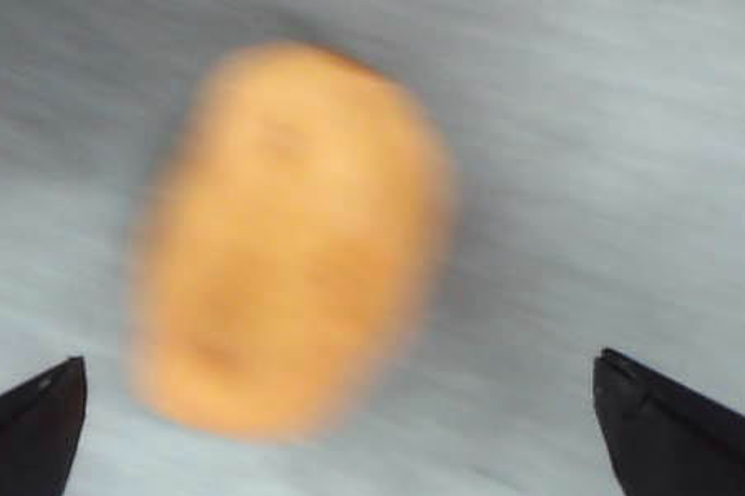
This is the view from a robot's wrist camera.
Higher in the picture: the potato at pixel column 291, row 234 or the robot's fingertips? The potato at pixel column 291, row 234.
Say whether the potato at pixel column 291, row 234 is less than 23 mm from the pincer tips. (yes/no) No.
